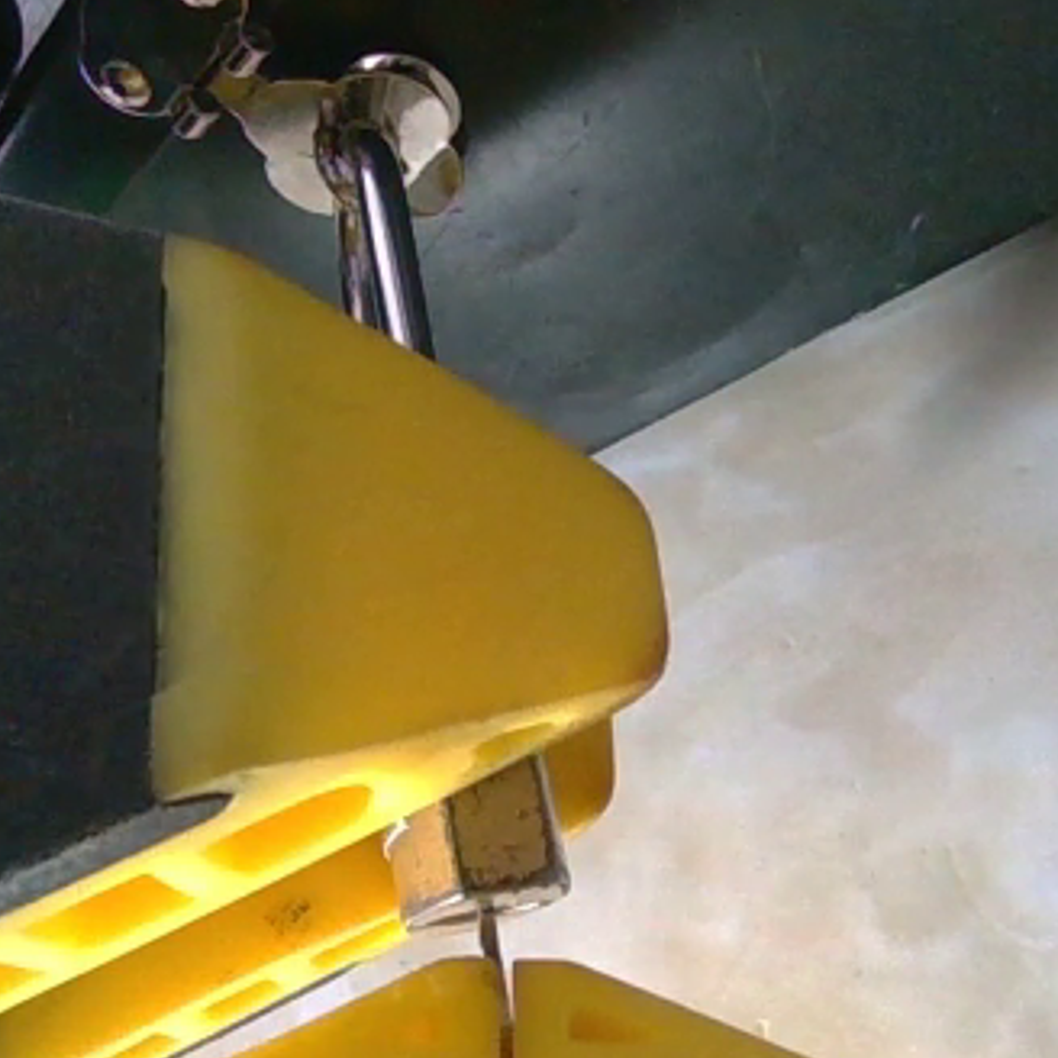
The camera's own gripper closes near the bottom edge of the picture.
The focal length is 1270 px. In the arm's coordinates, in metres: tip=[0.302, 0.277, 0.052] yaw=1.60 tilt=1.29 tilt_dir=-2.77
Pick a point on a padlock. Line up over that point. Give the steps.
Padlock: at (482, 840)
Where the gripper would land: (499, 1028)
Offset right in the image ≈ 0.011 m
Offset up in the image ≈ 0.008 m
Image right, in the arm's axes = (cos(yaw), sin(yaw)) = (cos(1.60), sin(1.60)) = (-0.029, 1.000)
Image up, in the arm's axes = (-sin(yaw), cos(yaw)) = (-1.000, -0.029)
Move = offset right × image right + offset up × image up = 0.011 × (-0.029, 1.000) + 0.008 × (-1.000, -0.029) = (-0.008, 0.011) m
Goal = tip + move = (0.302, 0.277) + (-0.008, 0.011) = (0.294, 0.288) m
Length of the move = √((-0.008)² + 0.011²) = 0.014 m
Lined up already (within 0.02 m)? 0.014 < 0.02, so yes
